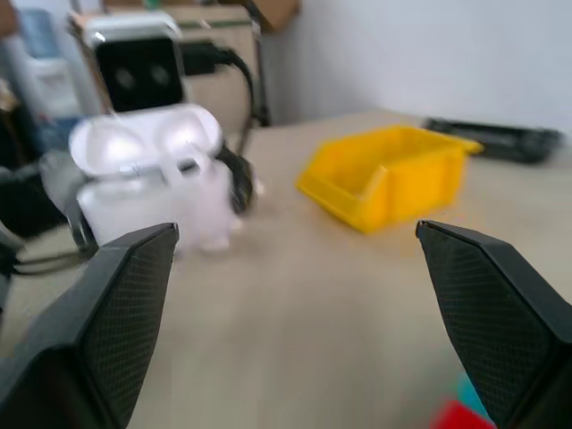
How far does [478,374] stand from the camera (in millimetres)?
73

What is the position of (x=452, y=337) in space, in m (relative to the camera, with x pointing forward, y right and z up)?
(0.083, 0.041, -0.029)

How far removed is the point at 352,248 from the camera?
37.0 cm

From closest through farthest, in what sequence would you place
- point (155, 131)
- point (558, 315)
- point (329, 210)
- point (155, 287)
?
point (558, 315), point (155, 287), point (155, 131), point (329, 210)

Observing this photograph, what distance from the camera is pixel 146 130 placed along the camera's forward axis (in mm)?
182

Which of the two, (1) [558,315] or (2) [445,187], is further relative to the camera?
(2) [445,187]

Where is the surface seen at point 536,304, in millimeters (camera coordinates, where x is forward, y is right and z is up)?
(60, 44, -15)

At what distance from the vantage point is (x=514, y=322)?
0.063 metres

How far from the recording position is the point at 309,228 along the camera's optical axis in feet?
1.354

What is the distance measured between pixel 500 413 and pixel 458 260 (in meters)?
0.031

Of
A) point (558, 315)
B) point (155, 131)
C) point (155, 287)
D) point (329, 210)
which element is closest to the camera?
point (558, 315)

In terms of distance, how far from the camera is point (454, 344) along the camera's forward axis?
82mm

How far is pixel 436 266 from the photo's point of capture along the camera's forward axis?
0.305 feet

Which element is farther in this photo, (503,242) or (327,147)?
(327,147)

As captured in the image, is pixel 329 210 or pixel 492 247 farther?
pixel 329 210

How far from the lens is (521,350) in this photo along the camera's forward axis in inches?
2.42

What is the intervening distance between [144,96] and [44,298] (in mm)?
235

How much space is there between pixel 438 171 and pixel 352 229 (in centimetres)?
11.8

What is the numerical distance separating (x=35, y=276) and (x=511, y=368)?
0.393 m

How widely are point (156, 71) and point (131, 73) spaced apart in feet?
0.041

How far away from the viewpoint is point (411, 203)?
0.404 metres

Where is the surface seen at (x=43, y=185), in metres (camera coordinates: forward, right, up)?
(0.281, -0.191, 0.024)
